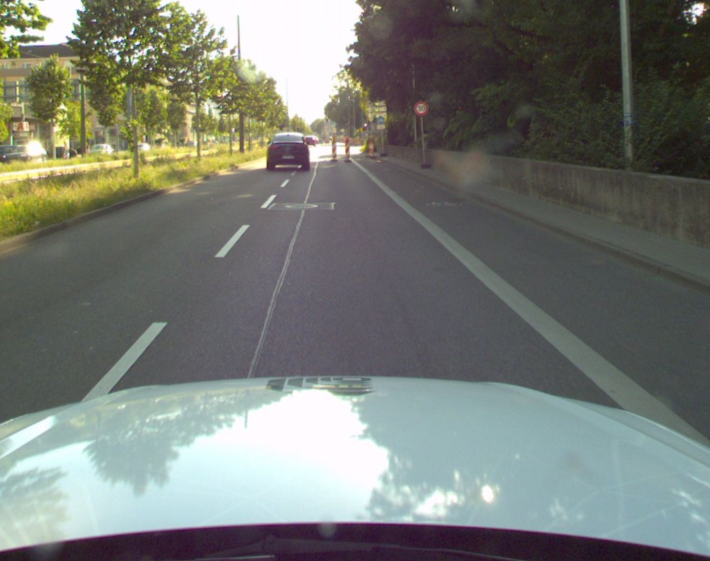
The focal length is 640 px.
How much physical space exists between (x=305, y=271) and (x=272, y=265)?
45 cm

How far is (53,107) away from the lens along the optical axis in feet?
124

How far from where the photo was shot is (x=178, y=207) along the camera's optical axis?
13.9 m

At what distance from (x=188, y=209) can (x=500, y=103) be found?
40.7ft

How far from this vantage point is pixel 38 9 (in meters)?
9.63

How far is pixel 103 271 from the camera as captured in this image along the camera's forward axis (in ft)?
24.2

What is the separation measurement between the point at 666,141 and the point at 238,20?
36725 mm

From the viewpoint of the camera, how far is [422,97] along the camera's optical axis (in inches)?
1287

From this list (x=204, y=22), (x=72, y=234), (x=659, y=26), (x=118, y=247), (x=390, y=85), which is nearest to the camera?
(x=118, y=247)

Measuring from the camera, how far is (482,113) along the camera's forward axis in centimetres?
2305

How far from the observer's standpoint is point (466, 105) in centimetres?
2494

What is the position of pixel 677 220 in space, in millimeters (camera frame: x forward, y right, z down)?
(8750, 4160, -810)

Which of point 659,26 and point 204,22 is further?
point 204,22

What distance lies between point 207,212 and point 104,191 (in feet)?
13.0

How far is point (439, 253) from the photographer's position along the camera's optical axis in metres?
8.62

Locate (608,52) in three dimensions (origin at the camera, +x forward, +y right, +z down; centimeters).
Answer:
(1318, 529, -469)

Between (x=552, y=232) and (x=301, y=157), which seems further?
(x=301, y=157)

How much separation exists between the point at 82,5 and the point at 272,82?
4068cm

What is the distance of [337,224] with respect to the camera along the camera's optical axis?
11.5 metres

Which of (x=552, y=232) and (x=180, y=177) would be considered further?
(x=180, y=177)

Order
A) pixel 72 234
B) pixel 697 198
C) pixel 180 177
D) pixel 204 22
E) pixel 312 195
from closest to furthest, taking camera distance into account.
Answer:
1. pixel 697 198
2. pixel 72 234
3. pixel 312 195
4. pixel 180 177
5. pixel 204 22

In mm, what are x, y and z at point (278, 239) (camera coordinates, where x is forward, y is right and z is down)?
(9706, -1168, -617)

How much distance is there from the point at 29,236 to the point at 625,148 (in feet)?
32.3
